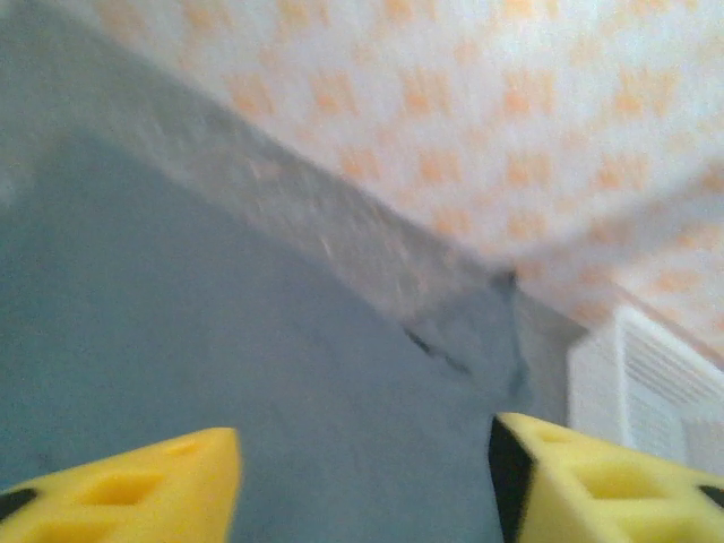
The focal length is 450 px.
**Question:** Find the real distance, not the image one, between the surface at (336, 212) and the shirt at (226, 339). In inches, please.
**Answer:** 8.0 inches

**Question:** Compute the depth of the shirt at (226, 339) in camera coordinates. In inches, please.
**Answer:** 15.8 inches

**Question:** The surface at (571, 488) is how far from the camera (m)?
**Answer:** 0.063 meters

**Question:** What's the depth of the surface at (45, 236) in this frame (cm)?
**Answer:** 35.3 centimeters

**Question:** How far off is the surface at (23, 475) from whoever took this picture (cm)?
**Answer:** 29.6 centimeters

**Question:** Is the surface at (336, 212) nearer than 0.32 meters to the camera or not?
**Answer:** No

